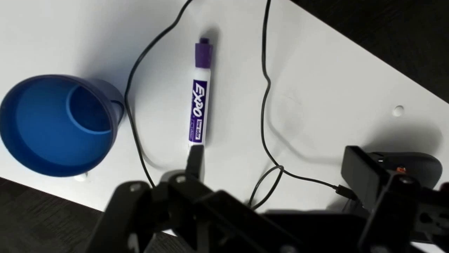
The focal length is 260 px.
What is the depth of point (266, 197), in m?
0.315
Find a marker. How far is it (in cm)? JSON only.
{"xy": [203, 47], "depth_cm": 25.5}
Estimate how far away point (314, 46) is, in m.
0.280
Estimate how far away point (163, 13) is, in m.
0.256
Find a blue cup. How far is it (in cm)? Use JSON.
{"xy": [63, 110], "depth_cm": 25.5}
